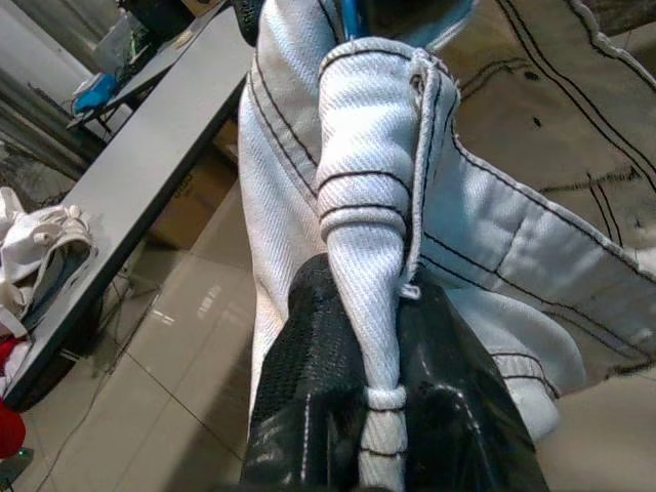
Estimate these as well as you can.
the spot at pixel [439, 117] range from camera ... 7.5 centimeters
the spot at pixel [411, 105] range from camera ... 7.3 centimeters
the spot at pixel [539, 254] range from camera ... 10.7 centimeters
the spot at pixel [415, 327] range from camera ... 6.3 centimeters
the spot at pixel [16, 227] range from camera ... 64.0 centimeters
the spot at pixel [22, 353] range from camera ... 58.1 centimeters
